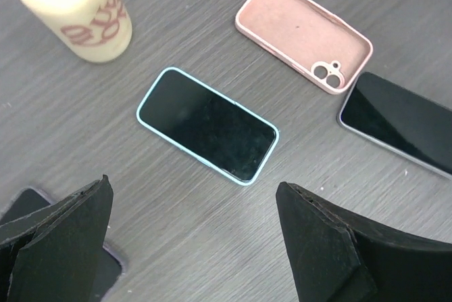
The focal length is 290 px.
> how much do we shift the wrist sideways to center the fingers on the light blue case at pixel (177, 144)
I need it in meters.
0.023 m left
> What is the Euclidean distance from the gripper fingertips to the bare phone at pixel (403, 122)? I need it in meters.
approximately 0.288 m
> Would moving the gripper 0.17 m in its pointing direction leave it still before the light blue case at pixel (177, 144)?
no
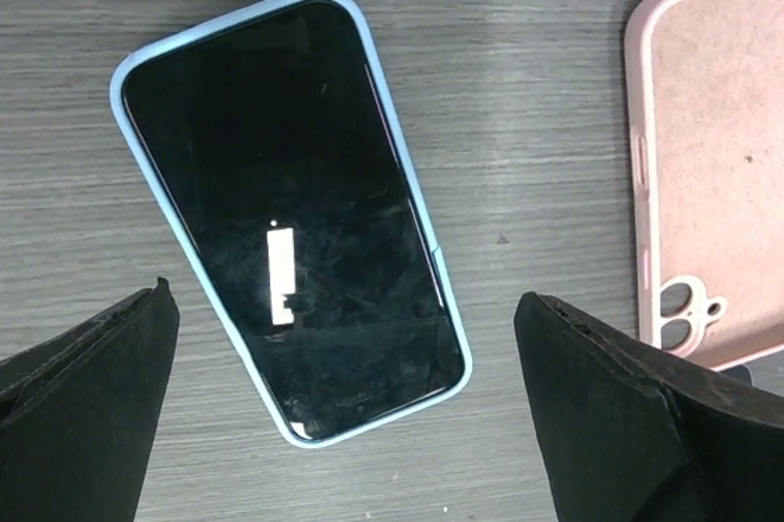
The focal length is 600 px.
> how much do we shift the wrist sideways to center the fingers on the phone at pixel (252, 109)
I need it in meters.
0.028 m left
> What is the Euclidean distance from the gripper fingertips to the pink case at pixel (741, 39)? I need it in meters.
approximately 0.159 m
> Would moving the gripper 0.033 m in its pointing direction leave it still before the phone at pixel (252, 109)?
yes
